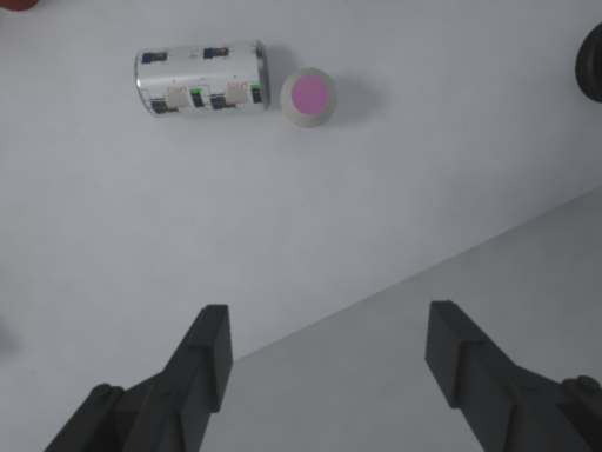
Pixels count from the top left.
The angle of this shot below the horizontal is 74°.
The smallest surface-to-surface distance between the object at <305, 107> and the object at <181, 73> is 1.5 centimetres.
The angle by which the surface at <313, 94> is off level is 0°.
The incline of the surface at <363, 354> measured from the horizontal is 90°.
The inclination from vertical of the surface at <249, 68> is 85°.
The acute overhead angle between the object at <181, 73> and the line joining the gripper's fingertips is 3°.
